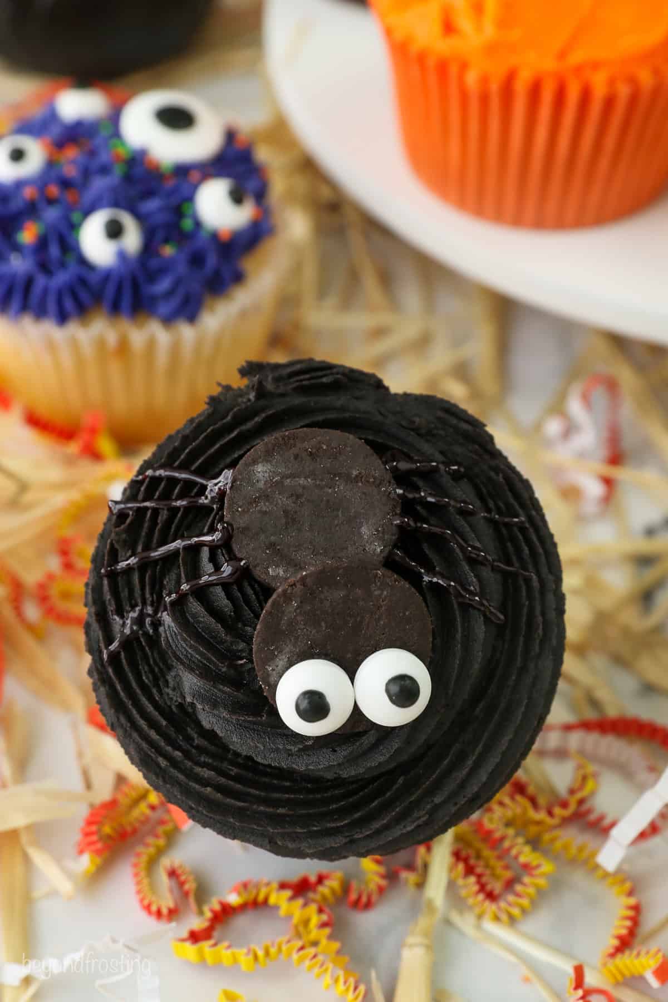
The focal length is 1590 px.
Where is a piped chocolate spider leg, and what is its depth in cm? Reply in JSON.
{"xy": [462, 546], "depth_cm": 22.2}
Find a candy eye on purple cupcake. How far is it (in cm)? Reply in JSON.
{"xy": [172, 126], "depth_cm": 31.6}
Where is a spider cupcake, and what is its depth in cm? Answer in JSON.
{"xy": [328, 613], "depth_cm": 21.1}
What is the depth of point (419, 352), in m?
0.354
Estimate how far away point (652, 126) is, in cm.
29.7
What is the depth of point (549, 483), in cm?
31.6
